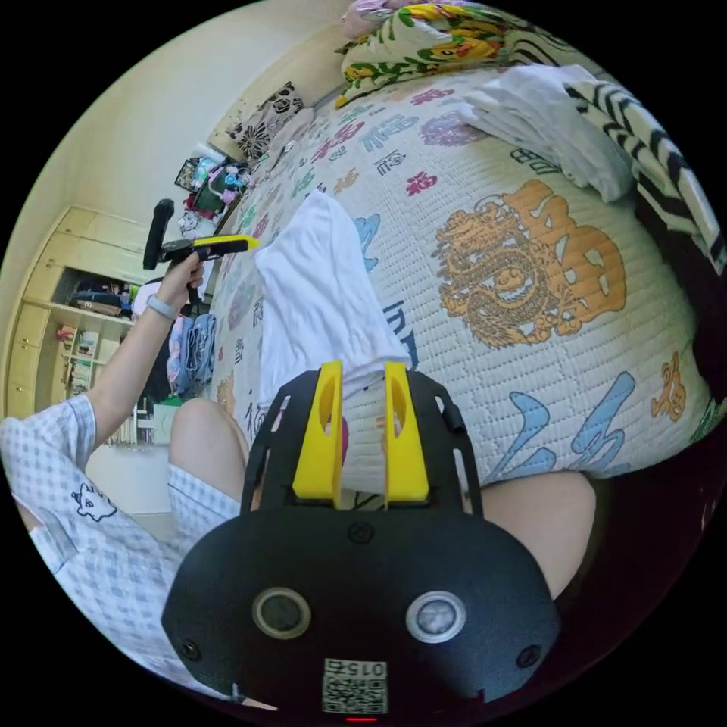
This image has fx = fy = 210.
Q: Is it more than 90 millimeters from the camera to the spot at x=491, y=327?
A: Yes
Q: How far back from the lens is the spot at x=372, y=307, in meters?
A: ~0.222 meters
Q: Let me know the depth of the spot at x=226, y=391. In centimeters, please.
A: ~49.7 centimeters
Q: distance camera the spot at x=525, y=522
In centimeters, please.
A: ~10.4 centimeters
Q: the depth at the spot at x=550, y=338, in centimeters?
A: ~12.1 centimeters
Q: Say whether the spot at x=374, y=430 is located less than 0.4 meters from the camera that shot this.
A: Yes
